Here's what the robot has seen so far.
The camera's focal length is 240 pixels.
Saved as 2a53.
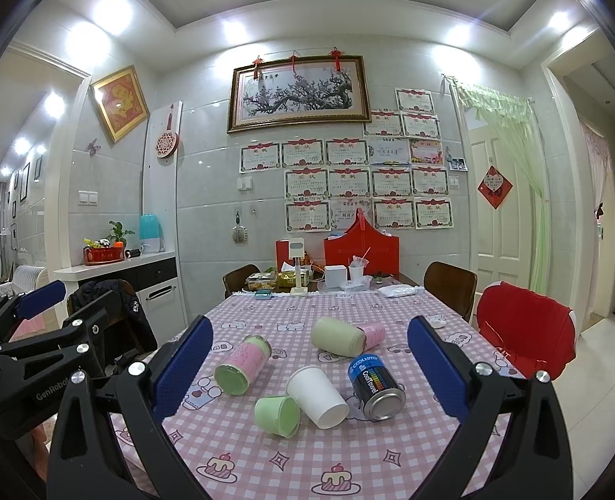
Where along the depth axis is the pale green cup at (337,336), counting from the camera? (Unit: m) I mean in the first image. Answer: Its depth is about 0.488 m.
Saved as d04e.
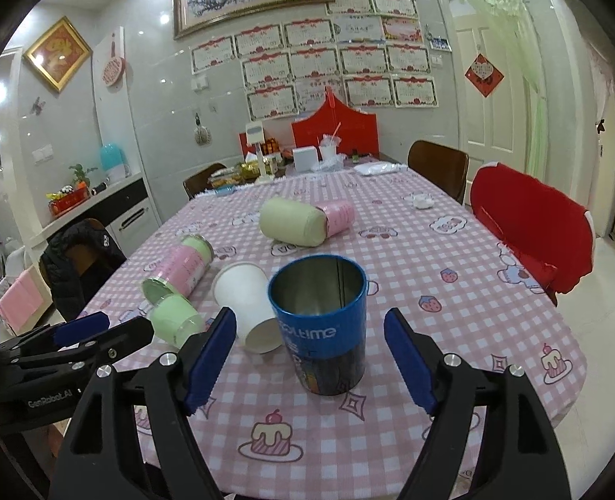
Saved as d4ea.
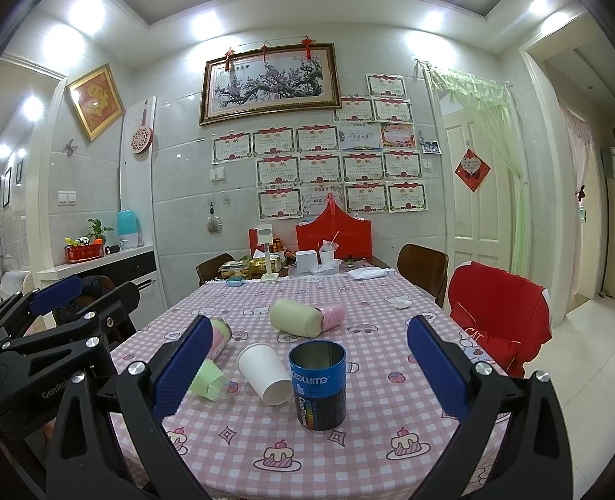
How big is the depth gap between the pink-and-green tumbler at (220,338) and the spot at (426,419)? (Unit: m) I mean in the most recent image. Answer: Close to 0.202 m.
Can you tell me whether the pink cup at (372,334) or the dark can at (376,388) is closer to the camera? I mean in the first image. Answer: The dark can, I think.
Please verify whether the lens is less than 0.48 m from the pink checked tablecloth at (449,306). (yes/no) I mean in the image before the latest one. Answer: yes
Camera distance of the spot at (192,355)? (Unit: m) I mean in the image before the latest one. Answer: That's 0.077 m.
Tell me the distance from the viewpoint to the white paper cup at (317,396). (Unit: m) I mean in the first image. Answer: 0.298 m or so.
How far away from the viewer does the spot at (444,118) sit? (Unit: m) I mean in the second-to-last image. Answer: Its depth is about 1.147 m.
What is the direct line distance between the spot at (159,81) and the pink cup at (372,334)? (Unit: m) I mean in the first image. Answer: Straight line: 2.509 m.
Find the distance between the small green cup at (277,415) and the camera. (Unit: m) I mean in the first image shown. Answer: Somewhere near 0.263 m.
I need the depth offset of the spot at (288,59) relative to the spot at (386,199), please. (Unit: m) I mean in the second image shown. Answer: 0.467 m farther.
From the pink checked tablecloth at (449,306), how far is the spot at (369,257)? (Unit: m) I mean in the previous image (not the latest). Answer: About 0.149 m.
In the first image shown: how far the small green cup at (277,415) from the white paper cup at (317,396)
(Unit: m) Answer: I get 0.065 m.
